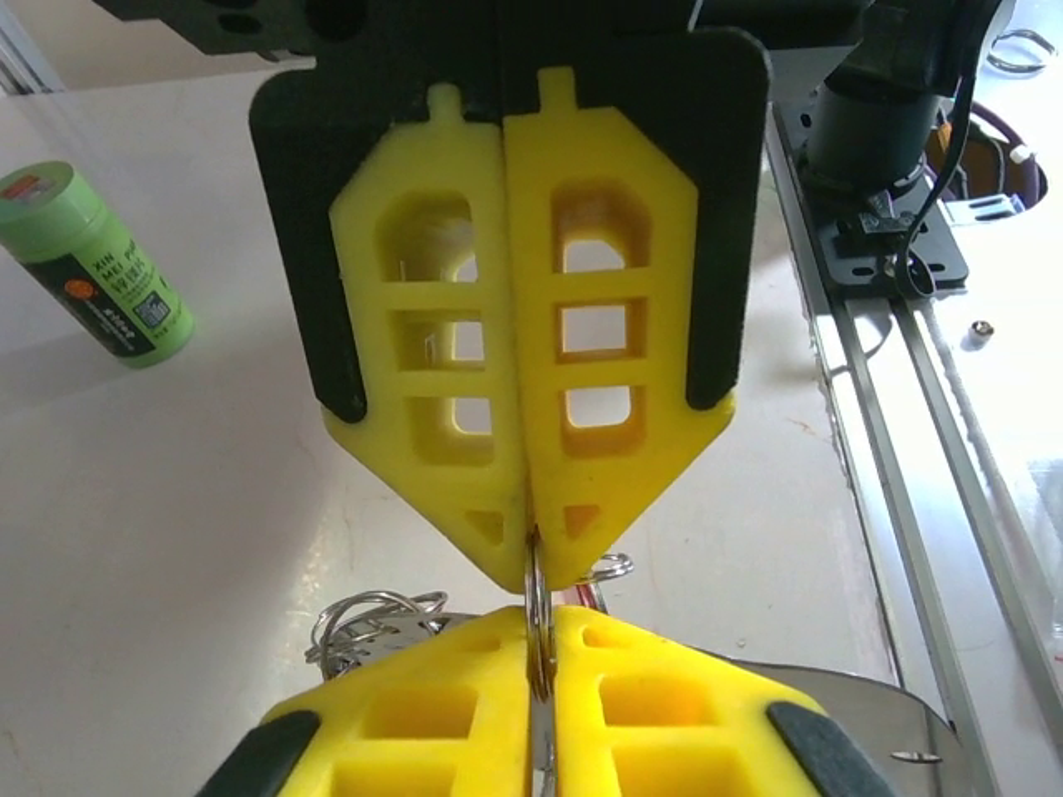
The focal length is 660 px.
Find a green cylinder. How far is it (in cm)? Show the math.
Position in the image: (60, 231)
Edges: (54, 295), (127, 232)
Size in pixels = √((127 − 54)² + (295 − 232)²) = 96 px
Physical size ≈ 4.8 cm
Depth = focal length × physical size ÷ size in pixels = 660 × 4.8 ÷ 96 = 33.0 cm
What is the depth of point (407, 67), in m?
0.065
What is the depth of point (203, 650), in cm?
27.5
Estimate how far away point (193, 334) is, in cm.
39.4
